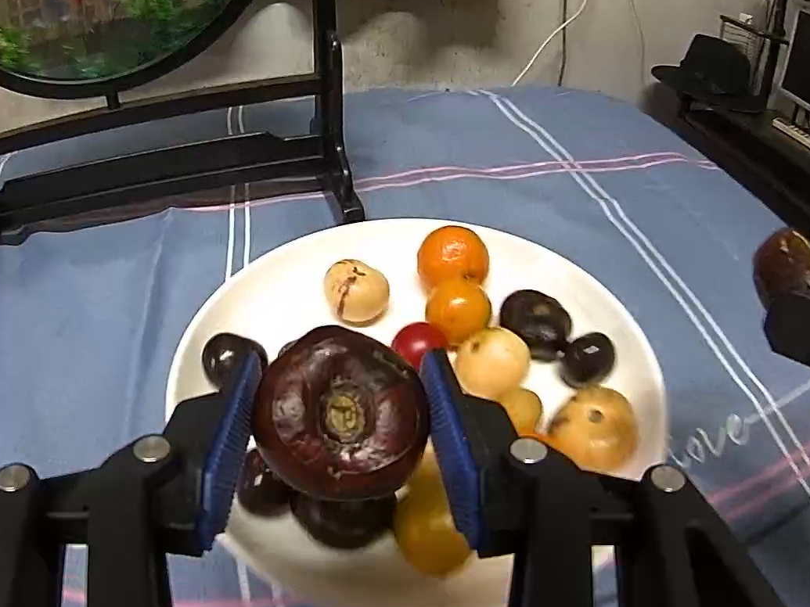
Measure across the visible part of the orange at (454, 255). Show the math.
Physical size ≈ 4.3 cm
Edges: (417, 261), (486, 250)
Apparent size = √((486 − 417)² + (261 − 250)²) = 70 px
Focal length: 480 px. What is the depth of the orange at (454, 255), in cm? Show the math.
Distance = focal length × physical size ÷ apparent size = 480 × 4.3 ÷ 70 = 29.5 cm
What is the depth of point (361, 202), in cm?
36.7
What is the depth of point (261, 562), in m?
0.148
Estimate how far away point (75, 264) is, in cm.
34.1
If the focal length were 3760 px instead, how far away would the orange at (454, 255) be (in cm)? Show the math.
Distance = focal length × physical size ÷ apparent size = 3760 × 4.3 ÷ 70 = 231.0 cm
